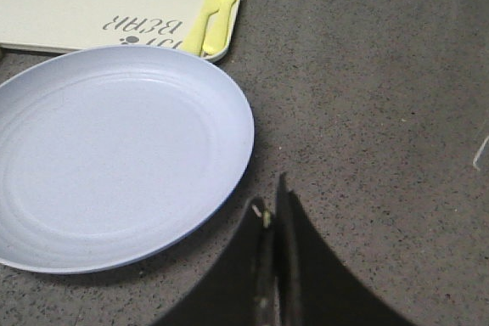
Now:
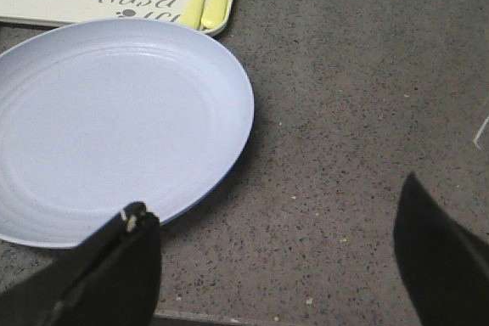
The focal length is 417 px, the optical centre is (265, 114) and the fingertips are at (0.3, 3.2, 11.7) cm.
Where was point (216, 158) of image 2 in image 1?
[217, 183]
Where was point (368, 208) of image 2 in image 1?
[367, 232]
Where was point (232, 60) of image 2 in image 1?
[232, 85]
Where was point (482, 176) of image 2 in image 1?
[480, 200]
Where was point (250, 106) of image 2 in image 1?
[250, 131]
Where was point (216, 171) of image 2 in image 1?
[216, 196]
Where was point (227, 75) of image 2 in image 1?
[227, 100]
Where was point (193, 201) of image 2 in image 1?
[193, 226]
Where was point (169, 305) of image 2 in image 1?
out of view
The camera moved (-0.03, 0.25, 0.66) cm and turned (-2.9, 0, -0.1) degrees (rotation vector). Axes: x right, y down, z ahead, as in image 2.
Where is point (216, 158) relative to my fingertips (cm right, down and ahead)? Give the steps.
In image 1: (217, 183)
Lens distortion: small
Corrected for the turn = (217, 183) rotated by (2.9, 0, 0.1) degrees = (217, 161)
Disparity in y = 161 - 158 = 3 px, too small to triangulate
Estimated depth ~ 31.1 cm
Right of the camera = (x - centre x) * depth / focal length = (216 - 265) * 31.1 / 417 = -3.7 cm
Down from the camera = (y - centre y) * depth / focal length = (158 - 114) * 31.1 / 417 = 3.3 cm
From the fingertips = (right, down, depth) - fingertips = (-3.7, 3.3, 31.1) - (0.3, 3.2, 11.7) = (-4.0, 0.1, 19.4) cm
Would the fingertips close on that exact spot? no
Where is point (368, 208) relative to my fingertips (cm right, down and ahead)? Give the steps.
In image 1: (367, 232)
Lens distortion: small
Corrected for the turn = (367, 232) rotated by (2.9, 0, 0.1) degrees = (366, 210)
Disparity in x = 366 - 368 = -2 px, too small to triangulate
Estimated depth ~ 30.2 cm
Right of the camera = (x - centre x) * depth / focal length = (368 - 265) * 30.2 / 417 = 7.5 cm
Down from the camera = (y - centre y) * depth / focal length = (208 - 114) * 30.2 / 417 = 6.8 cm
From the fingertips = (right, down, depth) - fingertips = (7.5, 6.8, 30.2) - (0.3, 3.2, 11.7) = (7.2, 3.6, 18.5) cm
Would the fingertips close on that exact spot? no
